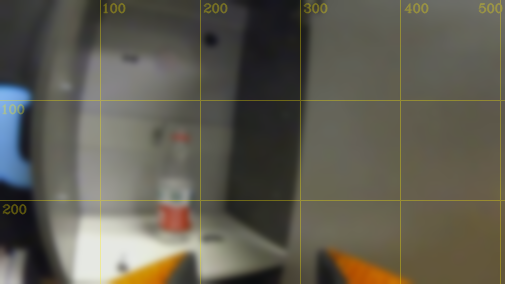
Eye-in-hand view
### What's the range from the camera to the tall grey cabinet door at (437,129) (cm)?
The depth of the tall grey cabinet door at (437,129) is 21.1 cm.

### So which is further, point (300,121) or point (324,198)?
For point (300,121) versus point (324,198), the deeper object is point (300,121).

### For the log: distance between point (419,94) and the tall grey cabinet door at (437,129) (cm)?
The vector from point (419,94) to the tall grey cabinet door at (437,129) has a length of 4.7 cm.

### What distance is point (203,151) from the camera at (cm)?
Relative to the camera, point (203,151) sits at a depth of 57.8 cm.

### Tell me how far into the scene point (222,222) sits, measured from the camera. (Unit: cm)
Looking through the camera, point (222,222) is about 54.6 cm away.

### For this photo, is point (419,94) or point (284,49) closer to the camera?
For point (419,94) versus point (284,49), closer to the camera is point (419,94).

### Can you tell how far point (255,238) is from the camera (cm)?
The estimated depth of point (255,238) from the camera is 47.1 cm.

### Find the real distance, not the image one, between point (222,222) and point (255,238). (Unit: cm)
Point (222,222) and point (255,238) sit about 10.4 cm from each other.

